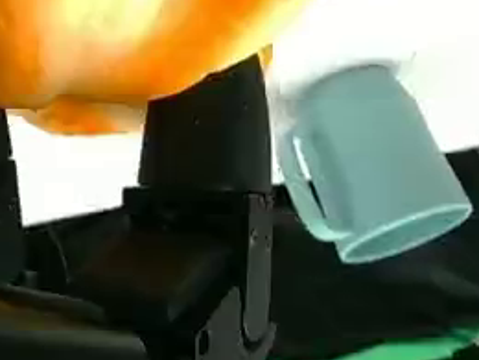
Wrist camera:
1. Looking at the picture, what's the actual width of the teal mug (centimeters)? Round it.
8
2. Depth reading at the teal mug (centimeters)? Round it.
38
